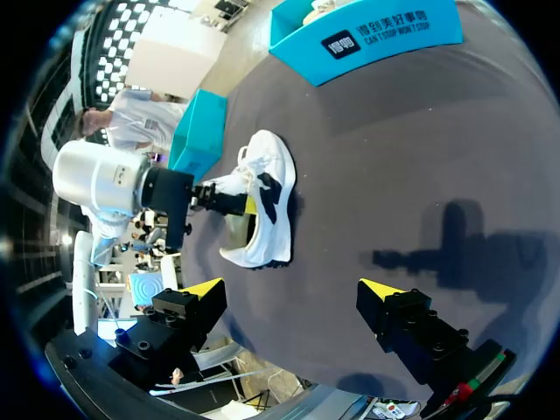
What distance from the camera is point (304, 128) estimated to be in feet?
1.139

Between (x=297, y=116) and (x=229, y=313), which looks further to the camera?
(x=229, y=313)

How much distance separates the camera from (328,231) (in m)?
0.302

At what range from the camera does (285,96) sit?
39.3 centimetres

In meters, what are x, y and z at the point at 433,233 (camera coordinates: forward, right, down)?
(0.190, 0.186, 0.024)

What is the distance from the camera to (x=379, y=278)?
237mm

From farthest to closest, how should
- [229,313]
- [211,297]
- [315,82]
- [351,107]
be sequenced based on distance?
[229,313] > [315,82] > [351,107] > [211,297]

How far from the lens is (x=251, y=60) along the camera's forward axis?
2.246 metres

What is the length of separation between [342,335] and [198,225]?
2.255 feet

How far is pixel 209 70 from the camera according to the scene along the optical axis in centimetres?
389.8

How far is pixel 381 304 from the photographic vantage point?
0.078 meters

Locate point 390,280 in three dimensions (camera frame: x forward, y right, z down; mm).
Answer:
(225, 141, 94)

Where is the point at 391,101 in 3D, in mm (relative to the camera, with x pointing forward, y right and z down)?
(226, 162, -184)

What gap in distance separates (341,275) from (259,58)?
10.555ft

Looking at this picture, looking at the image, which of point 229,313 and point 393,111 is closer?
point 393,111

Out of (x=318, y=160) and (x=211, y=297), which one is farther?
(x=318, y=160)

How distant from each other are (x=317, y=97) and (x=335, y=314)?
1.386ft

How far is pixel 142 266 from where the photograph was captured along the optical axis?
372.2 cm

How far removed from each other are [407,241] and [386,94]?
0.239 m

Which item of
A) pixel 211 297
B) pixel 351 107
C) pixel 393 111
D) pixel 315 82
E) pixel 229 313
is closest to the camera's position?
pixel 211 297

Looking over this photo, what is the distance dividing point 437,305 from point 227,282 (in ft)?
1.787

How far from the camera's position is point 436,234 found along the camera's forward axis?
187 mm

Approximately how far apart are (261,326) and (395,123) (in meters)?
0.526
